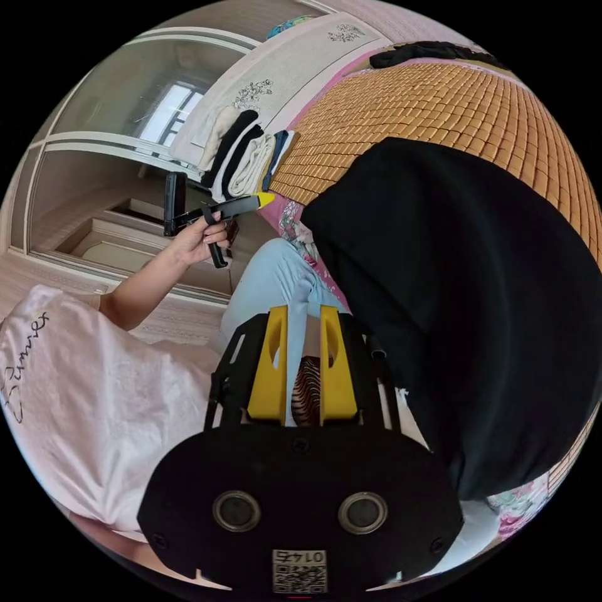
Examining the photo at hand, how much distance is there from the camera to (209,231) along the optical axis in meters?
0.262

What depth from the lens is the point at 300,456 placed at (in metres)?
0.041

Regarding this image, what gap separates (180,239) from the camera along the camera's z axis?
0.257m
